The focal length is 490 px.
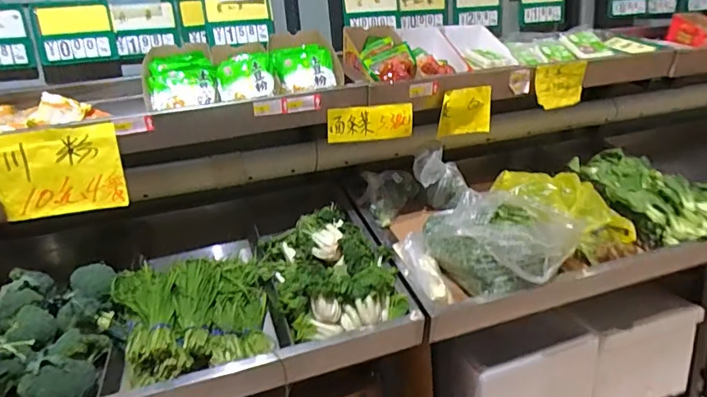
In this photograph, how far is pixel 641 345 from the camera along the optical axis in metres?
1.59

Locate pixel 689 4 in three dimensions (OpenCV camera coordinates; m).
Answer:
(1.386, -0.800, 2.003)

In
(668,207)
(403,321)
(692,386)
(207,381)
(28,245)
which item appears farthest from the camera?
(692,386)

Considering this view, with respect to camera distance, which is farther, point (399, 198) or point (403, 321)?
point (399, 198)

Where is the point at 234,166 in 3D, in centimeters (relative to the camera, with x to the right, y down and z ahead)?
(-36.6, -10.0, 150.0)

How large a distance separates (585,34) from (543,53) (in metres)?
0.18

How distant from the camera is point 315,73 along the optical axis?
4.246 ft

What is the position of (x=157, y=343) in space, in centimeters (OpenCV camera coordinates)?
(-41.7, 30.9, 103.5)

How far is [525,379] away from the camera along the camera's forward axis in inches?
56.77

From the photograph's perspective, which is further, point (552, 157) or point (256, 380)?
point (552, 157)

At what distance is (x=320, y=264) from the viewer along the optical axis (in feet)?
4.31

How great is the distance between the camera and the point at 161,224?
1.53 m

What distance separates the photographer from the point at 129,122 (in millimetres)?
1123

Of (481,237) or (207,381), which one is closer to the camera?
(207,381)

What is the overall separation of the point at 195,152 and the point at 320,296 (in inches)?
22.83

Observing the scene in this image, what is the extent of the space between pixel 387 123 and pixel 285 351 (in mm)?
661

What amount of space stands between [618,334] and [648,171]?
0.55 m

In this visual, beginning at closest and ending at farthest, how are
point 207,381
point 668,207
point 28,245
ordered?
point 207,381 < point 28,245 < point 668,207

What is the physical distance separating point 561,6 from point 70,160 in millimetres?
1721

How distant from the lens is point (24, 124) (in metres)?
1.12

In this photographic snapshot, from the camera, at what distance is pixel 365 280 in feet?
3.85

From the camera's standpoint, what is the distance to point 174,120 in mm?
1193

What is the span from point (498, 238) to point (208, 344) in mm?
749
